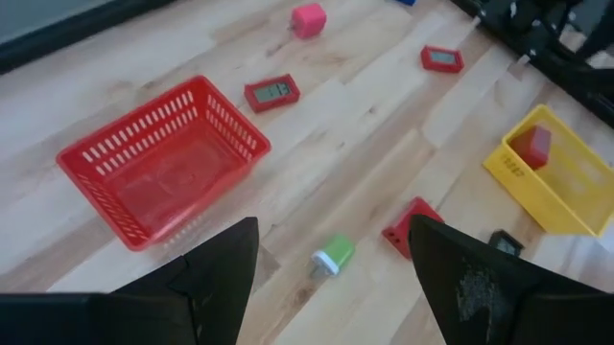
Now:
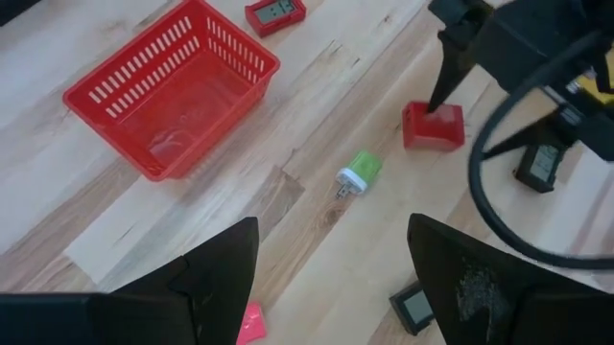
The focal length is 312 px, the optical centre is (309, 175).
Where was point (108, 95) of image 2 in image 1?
[101, 155]
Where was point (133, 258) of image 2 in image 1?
hidden
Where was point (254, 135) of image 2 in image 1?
[237, 206]
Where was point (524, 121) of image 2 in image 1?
[487, 217]
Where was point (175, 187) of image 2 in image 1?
[152, 250]
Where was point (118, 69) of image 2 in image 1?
[116, 133]
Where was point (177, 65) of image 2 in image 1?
[172, 131]
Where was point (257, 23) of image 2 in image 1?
[254, 101]
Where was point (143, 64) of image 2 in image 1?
[141, 129]
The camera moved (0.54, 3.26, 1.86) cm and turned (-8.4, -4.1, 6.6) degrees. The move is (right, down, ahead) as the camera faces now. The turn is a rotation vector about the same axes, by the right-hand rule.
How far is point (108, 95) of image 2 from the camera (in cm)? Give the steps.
Match in image 1: (101, 155)
Lens distortion: small
Without the rotation = (101, 155) rotated by (8.4, 4.1, -6.6) degrees = (126, 133)
Parallax in y = 133 - 95 = 38 px
Pixels from centre = 133 - 175 = -42 px
Depth = (focal length * move down - pixels from centre * move ahead) / parallax = (312 * 3.26 - (-42) * 1.86) / 38 = (1017.12 - (-78.12)) / 38 = 1095.24 / 38 = 28.8 cm
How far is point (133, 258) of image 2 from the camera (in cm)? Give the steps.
Match in image 1: hidden, so can't triangulate
Estimated depth ≈ 28.0 cm
